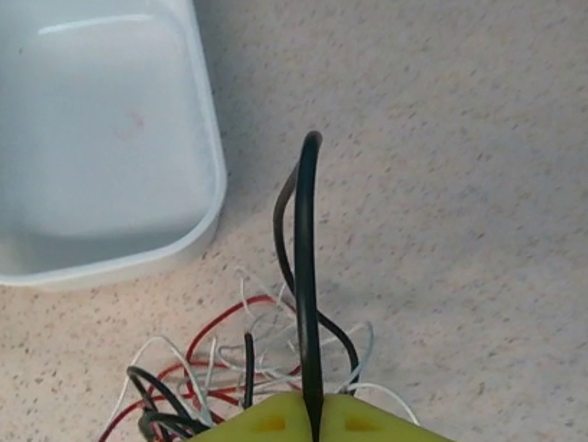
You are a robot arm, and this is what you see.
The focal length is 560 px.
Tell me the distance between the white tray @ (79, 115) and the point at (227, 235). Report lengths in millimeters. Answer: 147 mm.
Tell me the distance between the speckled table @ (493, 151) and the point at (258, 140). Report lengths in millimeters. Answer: 179 mm.
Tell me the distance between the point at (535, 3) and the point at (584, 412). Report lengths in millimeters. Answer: 338 mm.
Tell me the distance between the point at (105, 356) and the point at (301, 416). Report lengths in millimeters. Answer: 310 mm.
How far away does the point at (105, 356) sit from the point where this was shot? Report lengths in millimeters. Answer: 362 mm.
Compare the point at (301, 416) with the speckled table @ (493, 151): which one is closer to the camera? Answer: The point at (301, 416).
